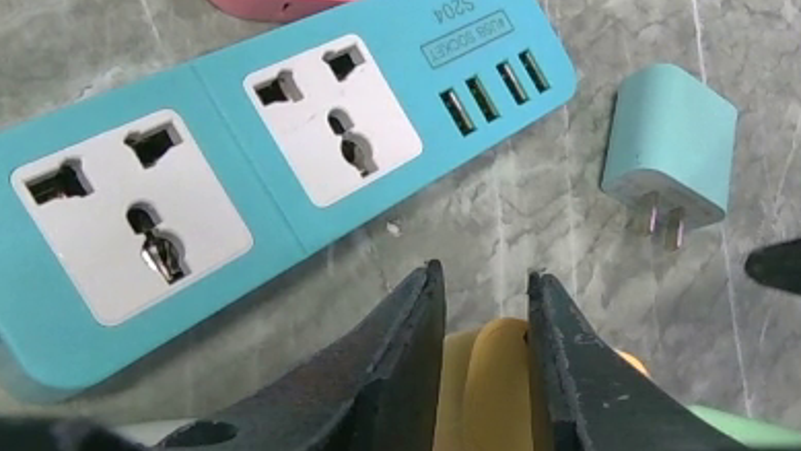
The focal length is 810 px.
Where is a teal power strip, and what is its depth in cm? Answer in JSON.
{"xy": [103, 223], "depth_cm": 15.1}
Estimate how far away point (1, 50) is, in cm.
17.6
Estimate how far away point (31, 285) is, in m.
0.141
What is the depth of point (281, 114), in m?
0.178
